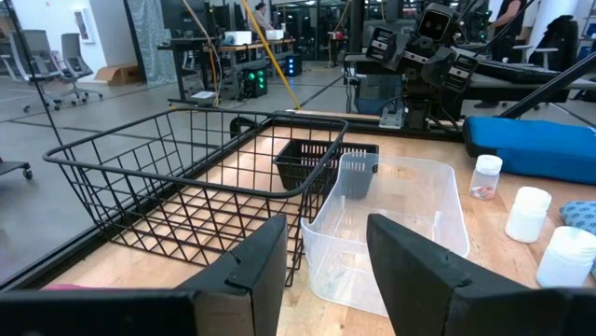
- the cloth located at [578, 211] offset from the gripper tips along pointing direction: 23.3 cm
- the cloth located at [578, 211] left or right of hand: right
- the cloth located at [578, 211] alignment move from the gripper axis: right: 33.1 cm, down: 11.6 cm
